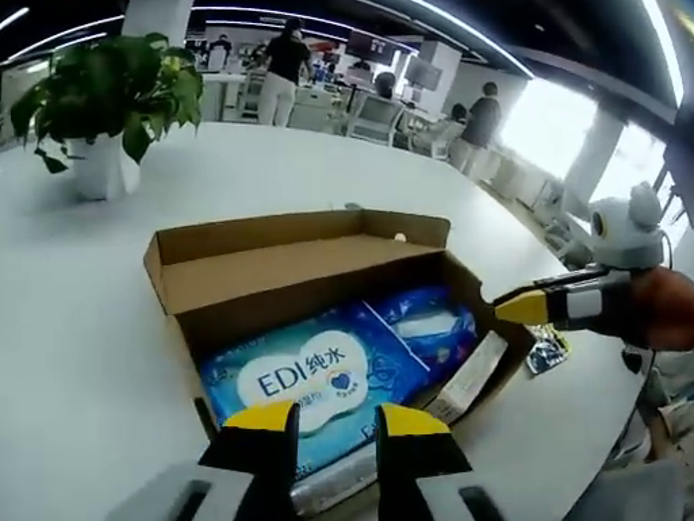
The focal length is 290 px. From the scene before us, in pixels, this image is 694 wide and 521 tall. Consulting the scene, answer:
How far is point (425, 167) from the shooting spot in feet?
3.217

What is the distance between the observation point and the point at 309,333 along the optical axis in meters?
0.236

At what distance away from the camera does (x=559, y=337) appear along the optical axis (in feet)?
1.332

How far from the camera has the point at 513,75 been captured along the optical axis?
378.3cm

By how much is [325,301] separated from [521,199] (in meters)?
4.946

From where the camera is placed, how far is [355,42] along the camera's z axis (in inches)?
97.16

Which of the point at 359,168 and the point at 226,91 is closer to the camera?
the point at 359,168

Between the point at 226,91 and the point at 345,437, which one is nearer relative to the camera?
the point at 345,437

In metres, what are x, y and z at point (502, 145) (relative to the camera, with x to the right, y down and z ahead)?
(2.756, -2.051, 4.208)

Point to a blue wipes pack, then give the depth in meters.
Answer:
(313, 380), 0.204 meters

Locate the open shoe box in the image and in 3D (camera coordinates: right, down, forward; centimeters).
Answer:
(298, 265), at (-4.5, 0.5, 26.0)

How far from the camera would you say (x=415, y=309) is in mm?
281

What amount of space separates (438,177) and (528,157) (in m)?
4.329

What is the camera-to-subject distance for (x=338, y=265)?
258mm

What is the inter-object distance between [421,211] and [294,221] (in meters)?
0.360

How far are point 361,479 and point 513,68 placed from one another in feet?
19.670

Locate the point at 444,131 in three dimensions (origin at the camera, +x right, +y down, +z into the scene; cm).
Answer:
(107.0, -141.0, 276.8)

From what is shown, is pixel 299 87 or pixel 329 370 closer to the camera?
pixel 329 370

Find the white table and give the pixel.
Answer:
[41,326]

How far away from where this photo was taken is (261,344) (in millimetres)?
216
